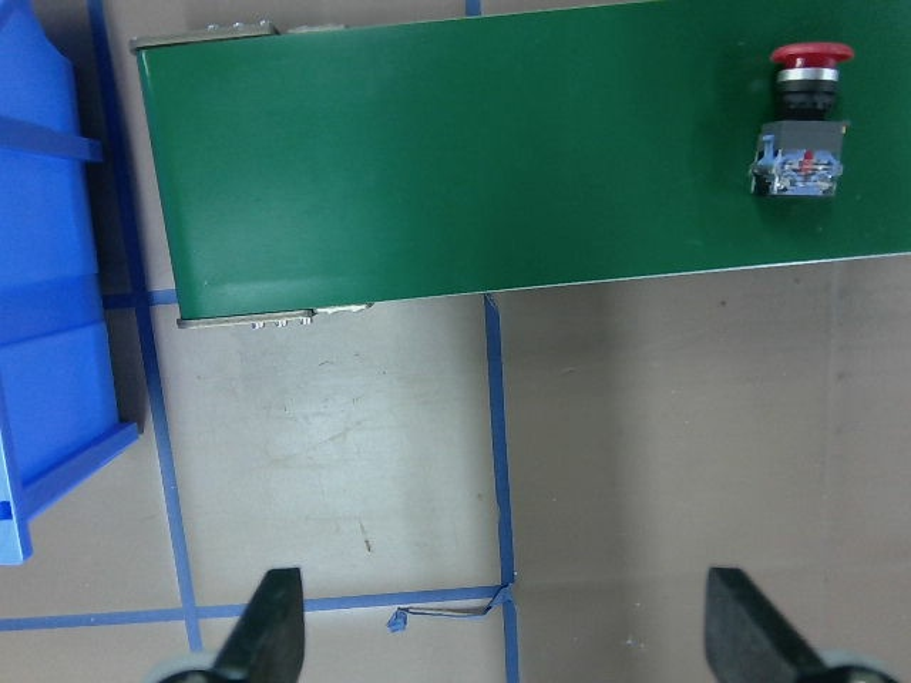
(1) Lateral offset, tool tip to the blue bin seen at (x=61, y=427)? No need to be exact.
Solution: Maybe 10 in to the left.
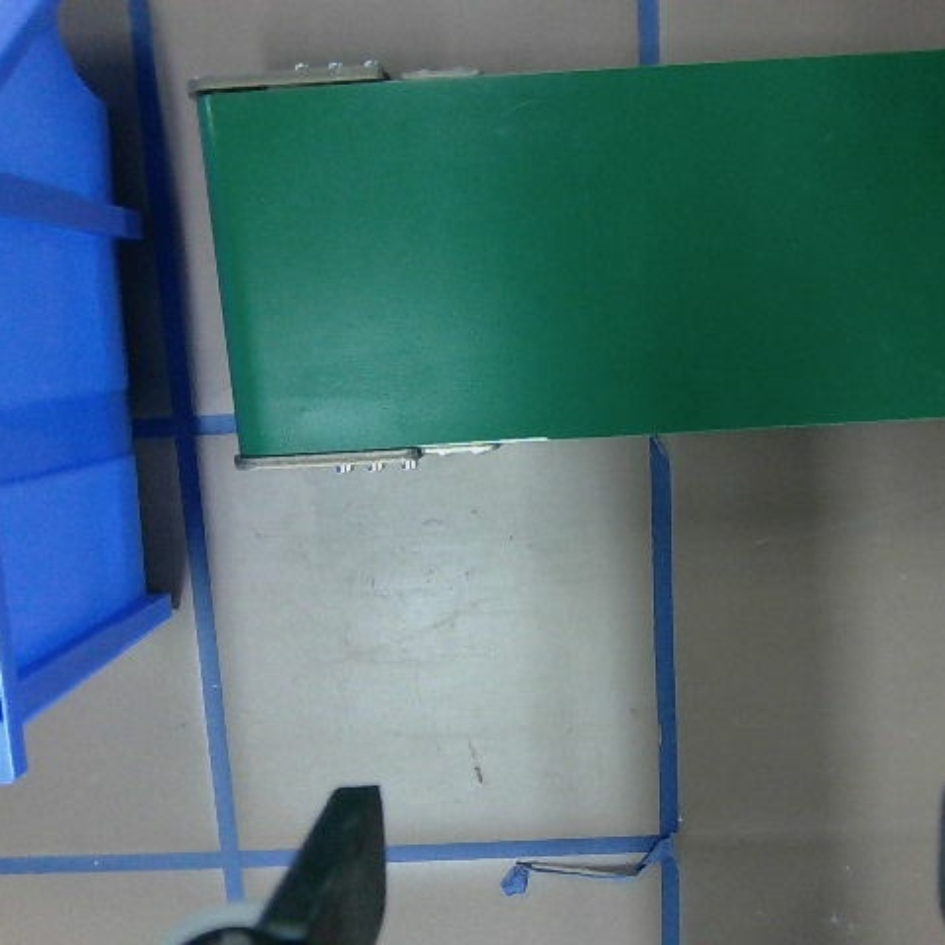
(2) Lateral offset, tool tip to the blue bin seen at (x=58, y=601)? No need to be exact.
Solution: Maybe 10 in to the left.
